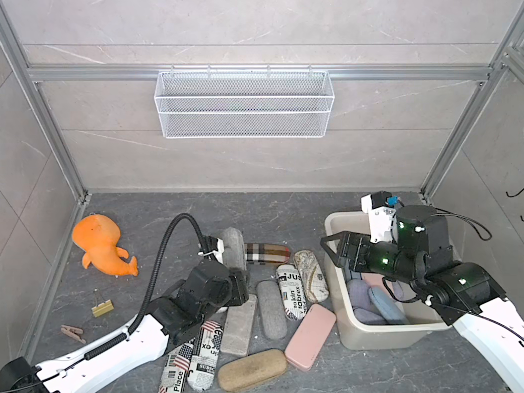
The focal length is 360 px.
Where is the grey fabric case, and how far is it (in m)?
(274, 319), 0.904 m
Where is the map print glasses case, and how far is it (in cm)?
(315, 284), 97.0 cm
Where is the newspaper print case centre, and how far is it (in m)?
(296, 304), 0.933 m
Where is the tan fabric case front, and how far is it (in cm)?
(231, 374), 82.5 cm
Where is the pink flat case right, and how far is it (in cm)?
(313, 329), 90.2 cm
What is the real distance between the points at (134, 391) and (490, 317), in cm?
71.7
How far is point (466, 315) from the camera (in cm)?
47.7
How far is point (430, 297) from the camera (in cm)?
50.7
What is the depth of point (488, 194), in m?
0.99
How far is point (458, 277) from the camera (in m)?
0.50
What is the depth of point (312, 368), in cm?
85.3
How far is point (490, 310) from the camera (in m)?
0.47
